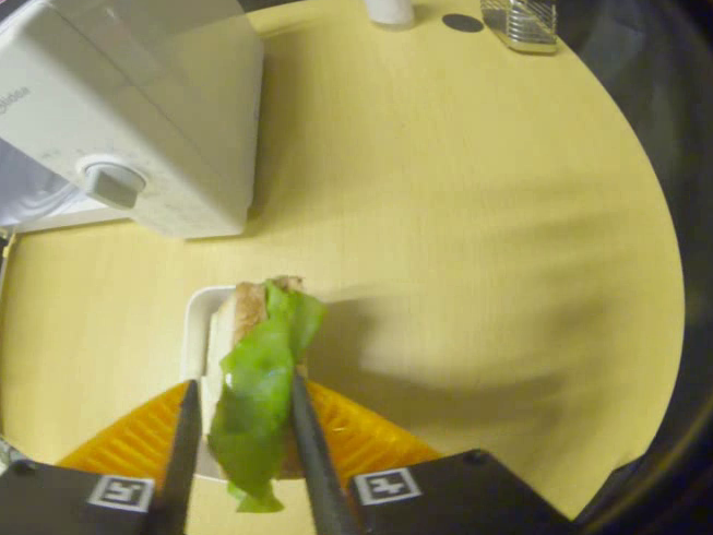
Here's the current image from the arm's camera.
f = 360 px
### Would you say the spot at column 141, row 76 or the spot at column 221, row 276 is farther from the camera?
The spot at column 221, row 276.

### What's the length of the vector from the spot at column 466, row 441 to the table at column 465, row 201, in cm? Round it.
20 centimeters.

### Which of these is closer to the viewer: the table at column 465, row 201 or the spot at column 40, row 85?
The spot at column 40, row 85.

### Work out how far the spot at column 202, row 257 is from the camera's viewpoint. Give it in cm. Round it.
28 centimeters.

